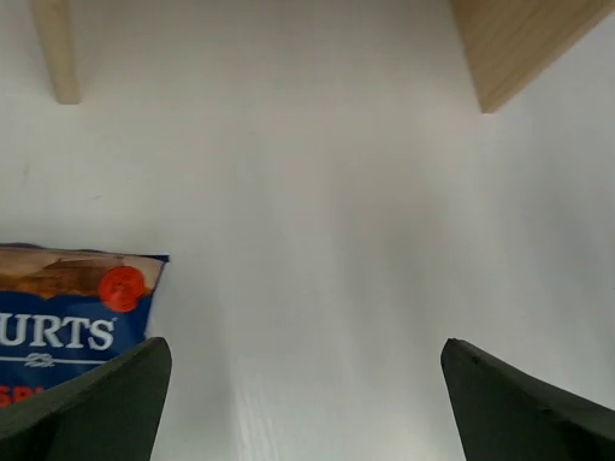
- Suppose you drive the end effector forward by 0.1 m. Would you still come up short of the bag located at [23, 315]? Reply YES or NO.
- NO
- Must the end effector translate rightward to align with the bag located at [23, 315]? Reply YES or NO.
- NO
